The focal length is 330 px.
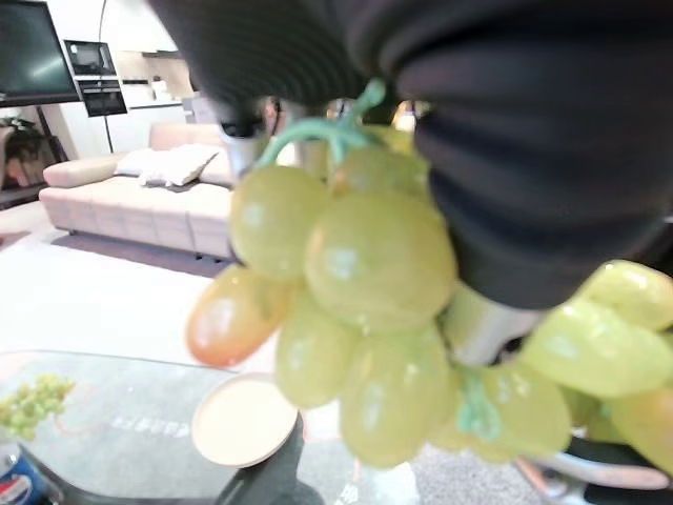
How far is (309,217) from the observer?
0.08m

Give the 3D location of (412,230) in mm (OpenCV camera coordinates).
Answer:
(13, -8, 64)

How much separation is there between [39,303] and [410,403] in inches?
82.29

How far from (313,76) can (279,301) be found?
0.06 metres

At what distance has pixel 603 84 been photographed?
45mm

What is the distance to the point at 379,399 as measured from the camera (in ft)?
0.26

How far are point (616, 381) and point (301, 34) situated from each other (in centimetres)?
12.6

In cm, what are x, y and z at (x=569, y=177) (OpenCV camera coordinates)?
(3.1, -1.3, 4.5)

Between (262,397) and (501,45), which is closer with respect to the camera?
(501,45)

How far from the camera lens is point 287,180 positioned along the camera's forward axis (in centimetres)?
8.2

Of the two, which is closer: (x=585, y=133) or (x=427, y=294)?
(x=585, y=133)

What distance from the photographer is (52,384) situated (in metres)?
0.71

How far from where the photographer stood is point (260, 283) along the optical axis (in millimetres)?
93

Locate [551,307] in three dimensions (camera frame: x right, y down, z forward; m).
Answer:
(0.043, 0.008, 0.067)

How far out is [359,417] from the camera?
0.08 metres

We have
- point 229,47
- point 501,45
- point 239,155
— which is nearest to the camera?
point 501,45

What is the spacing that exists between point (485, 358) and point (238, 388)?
68.1cm

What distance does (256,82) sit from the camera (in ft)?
0.24

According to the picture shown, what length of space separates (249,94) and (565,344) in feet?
0.38

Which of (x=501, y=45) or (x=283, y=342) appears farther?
(x=283, y=342)

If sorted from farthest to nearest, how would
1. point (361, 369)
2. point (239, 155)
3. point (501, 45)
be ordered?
point (239, 155), point (361, 369), point (501, 45)

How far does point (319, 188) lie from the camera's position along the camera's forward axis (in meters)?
0.09
